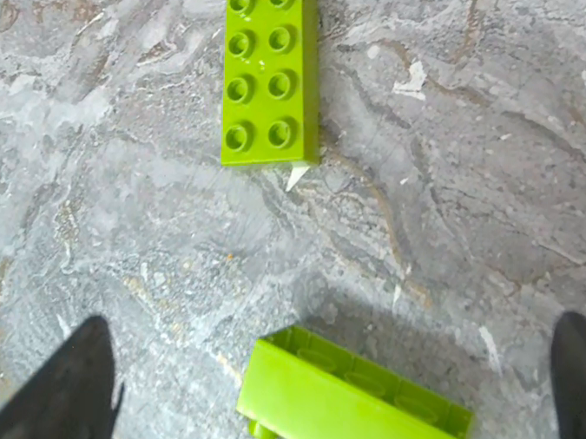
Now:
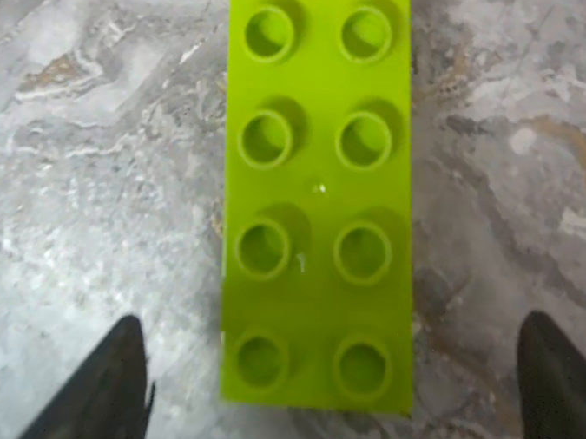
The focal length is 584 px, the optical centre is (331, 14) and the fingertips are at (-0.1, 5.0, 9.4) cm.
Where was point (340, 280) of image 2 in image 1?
[269, 98]
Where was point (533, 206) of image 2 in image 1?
[379, 82]
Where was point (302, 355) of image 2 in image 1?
[253, 133]
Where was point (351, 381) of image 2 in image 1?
[274, 140]
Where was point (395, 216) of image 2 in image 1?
[294, 71]
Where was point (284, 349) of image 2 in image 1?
[245, 131]
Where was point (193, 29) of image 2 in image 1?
[218, 21]
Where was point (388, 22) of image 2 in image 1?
out of view
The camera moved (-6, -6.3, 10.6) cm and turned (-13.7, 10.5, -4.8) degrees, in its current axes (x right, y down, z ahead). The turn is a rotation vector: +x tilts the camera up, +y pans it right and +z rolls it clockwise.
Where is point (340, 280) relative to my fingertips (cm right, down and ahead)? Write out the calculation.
Match in image 1: (269, 98)
Lens distortion: small
With the camera's turn undone = (269, 98) rotated by (13.7, -10.5, 4.8) degrees = (156, -52)
Shift in y = -52 - 280 = -332 px
Pixels from centre = -52 - 14 = -66 px
Depth = (focal length * move down - pixels from centre * move ahead) / shift = (584 * (-6.3) - (-66) * 10.6) / (-332) = (-3679.2 - (-699.6)) / (-332) = -2979.6 / (-332) = 9.0 cm
Right of the camera: about 0.2 cm
Down from the camera: about 3.8 cm
From the fingertips = (right, down, depth) - fingertips = (0.2, 3.8, 9.0) - (-0.1, 5.0, 9.4) = (0.3, -1.2, -0.4) cm
Between the fingers? maybe
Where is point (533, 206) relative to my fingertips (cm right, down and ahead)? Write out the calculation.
Match in image 1: (379, 82)
Lens distortion: small
With the camera's turn undone = (379, 82) rotated by (13.7, -10.5, 4.8) degrees = (271, -59)
Shift in y = -59 - 206 = -265 px
Pixels from centre = -59 - 14 = -73 px
Depth = (focal length * move down - pixels from centre * move ahead) / shift = (584 * (-6.3) - (-73) * 10.6) / (-265) = (-3679.2 - (-773.8)) / (-265) = -2905.4 / (-265) = 11.0 cm
Right of the camera: about 3.8 cm
Down from the camera: about 3.4 cm
From the fingertips = (right, down, depth) - fingertips = (3.8, 3.4, 11.0) - (-0.1, 5.0, 9.4) = (3.9, -1.6, 1.6) cm
Between the fingers? no
